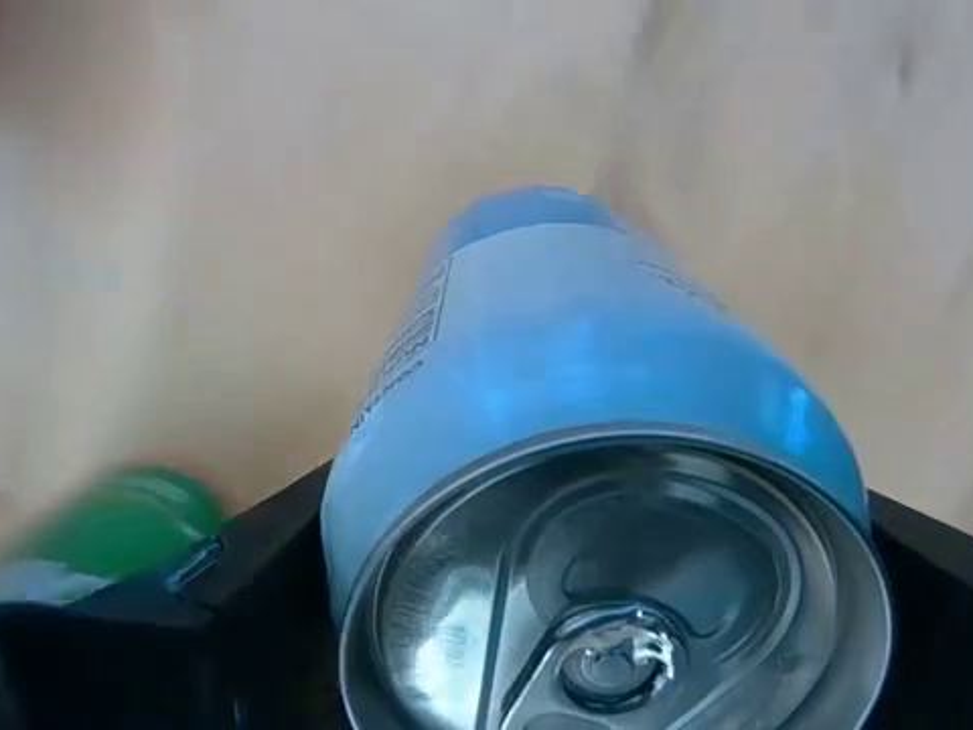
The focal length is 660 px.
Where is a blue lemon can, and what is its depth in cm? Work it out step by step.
Position in the image: (605, 570)
Edges: (337, 459), (854, 459)
Size in the image = 854 - 337 = 517 px
True size ≈ 5.8 cm
Depth = focal length × true size / size in the image = 660 × 5.8 / 517 = 7.4 cm
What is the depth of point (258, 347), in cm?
25.2
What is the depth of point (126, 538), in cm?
21.5
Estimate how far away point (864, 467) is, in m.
0.273
